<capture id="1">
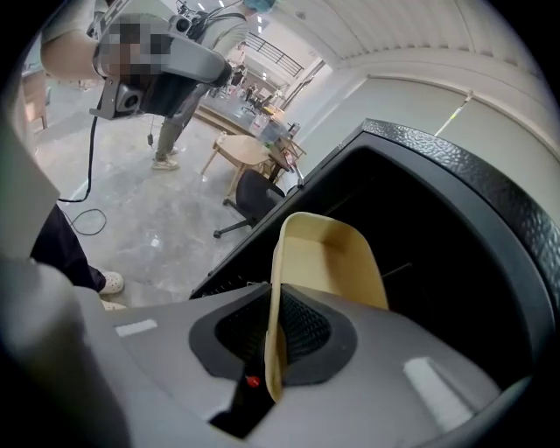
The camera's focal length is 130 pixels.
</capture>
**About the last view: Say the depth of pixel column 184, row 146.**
Roughly 136.9 centimetres

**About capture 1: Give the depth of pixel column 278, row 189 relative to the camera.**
Roughly 114.5 centimetres

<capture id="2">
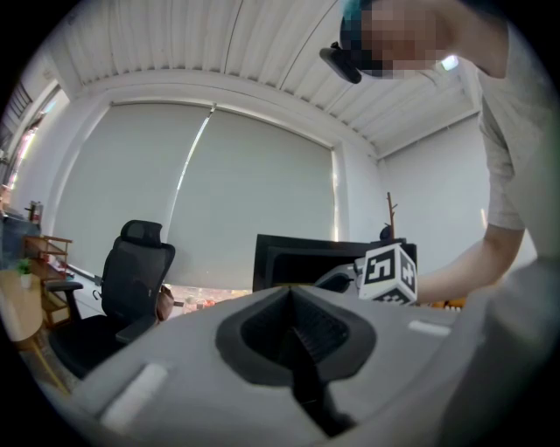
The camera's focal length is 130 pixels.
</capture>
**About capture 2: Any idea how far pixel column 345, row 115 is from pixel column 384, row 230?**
Roughly 157.5 centimetres

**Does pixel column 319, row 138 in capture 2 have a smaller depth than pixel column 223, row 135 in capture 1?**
No

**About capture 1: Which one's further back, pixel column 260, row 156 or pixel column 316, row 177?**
Pixel column 260, row 156

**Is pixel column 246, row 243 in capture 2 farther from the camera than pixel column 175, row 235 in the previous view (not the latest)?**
Yes

